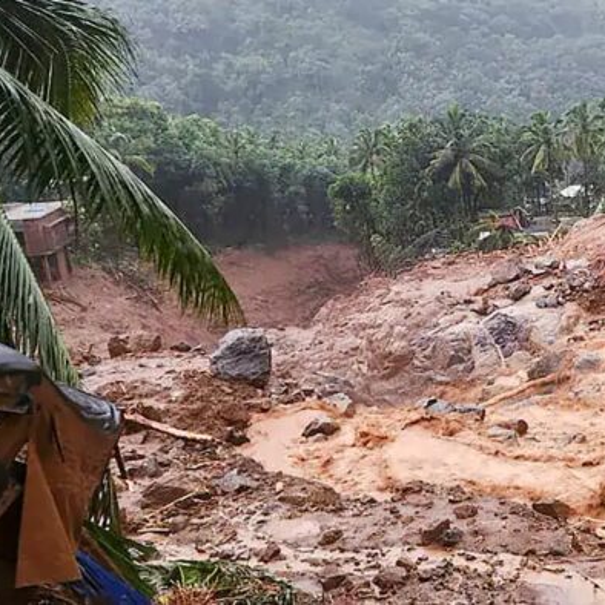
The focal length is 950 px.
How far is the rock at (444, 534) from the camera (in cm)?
832.0
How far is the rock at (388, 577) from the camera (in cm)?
707.0
